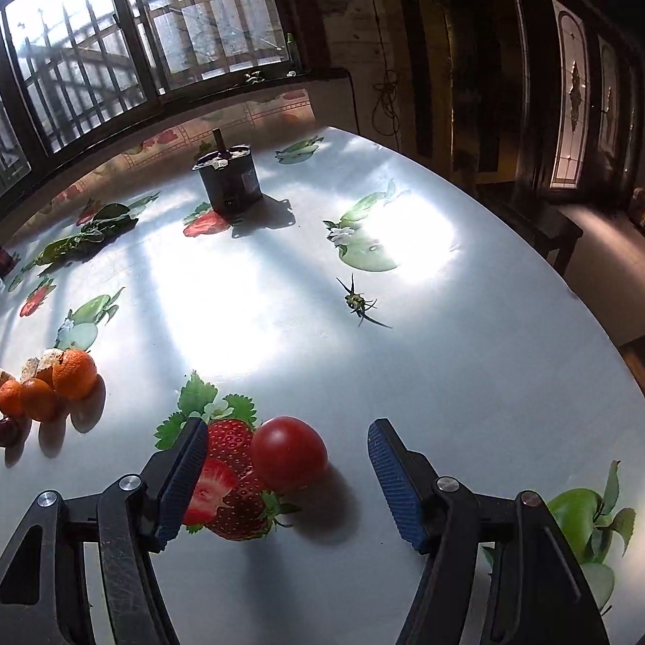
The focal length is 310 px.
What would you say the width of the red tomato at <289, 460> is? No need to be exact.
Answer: 3 centimeters
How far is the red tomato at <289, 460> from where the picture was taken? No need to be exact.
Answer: 11 centimeters
